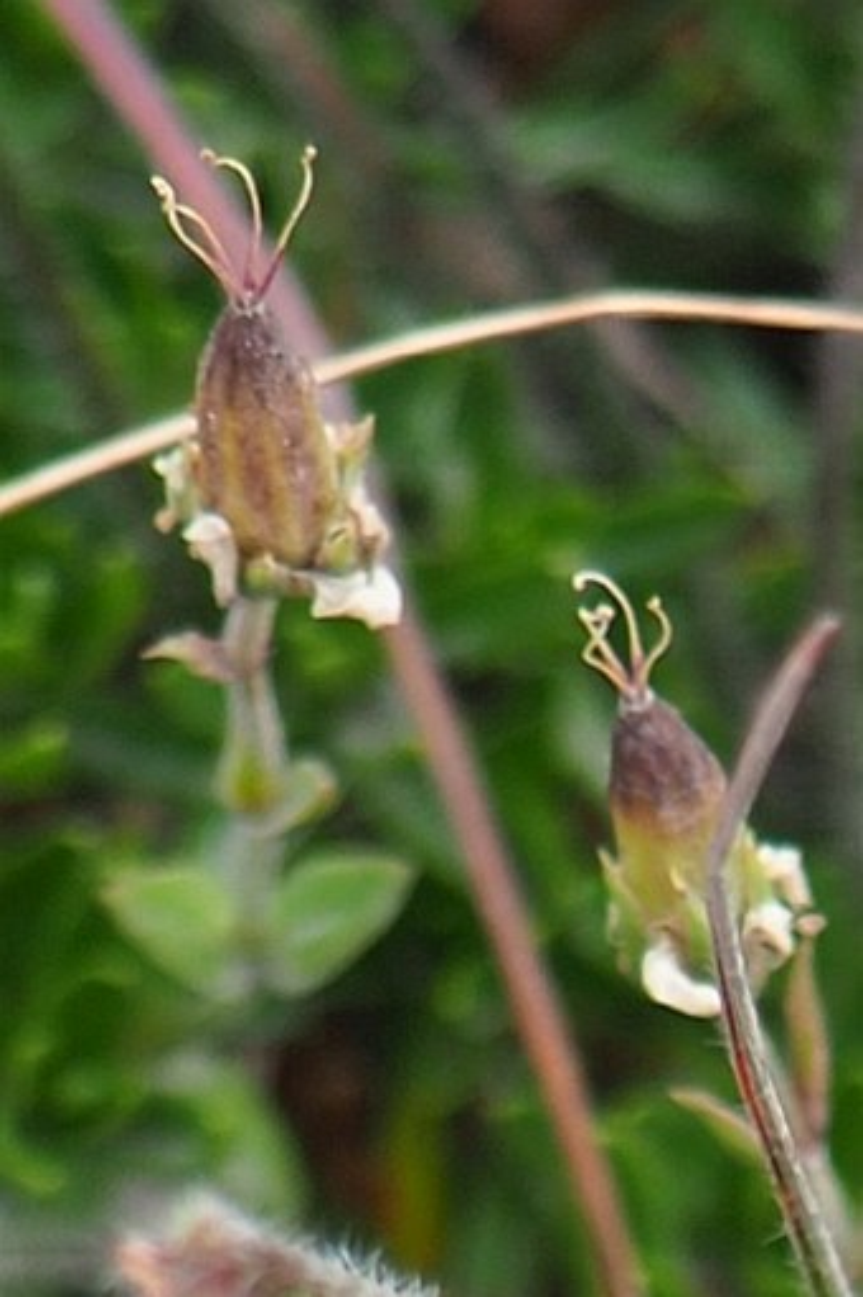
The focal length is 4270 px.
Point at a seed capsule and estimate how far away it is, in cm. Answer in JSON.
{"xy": [678, 836], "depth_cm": 11.4}
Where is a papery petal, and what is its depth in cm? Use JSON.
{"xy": [214, 552], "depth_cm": 11.7}
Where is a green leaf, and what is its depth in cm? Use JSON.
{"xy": [331, 915], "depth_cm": 14.5}
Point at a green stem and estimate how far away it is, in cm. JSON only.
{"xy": [252, 714], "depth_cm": 12.8}
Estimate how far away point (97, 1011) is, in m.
0.15
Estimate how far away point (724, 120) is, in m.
0.19
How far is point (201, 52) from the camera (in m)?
0.18
